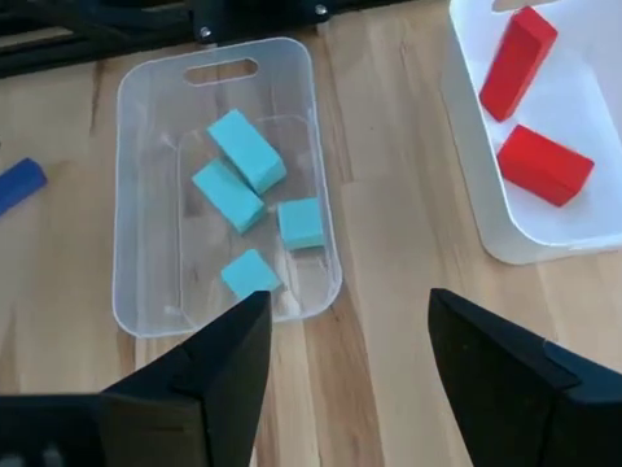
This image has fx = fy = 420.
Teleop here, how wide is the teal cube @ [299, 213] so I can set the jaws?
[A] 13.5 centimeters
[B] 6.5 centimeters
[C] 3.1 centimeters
[C] 3.1 centimeters
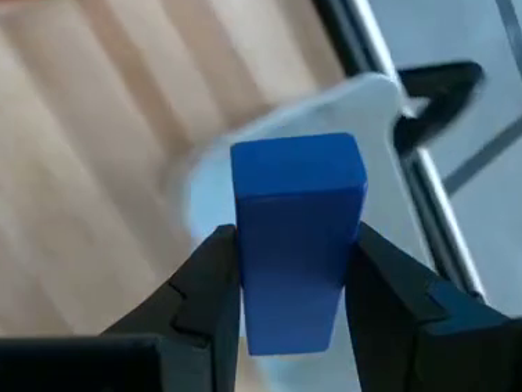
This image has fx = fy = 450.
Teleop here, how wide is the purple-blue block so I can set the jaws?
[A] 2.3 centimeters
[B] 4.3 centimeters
[A] 2.3 centimeters
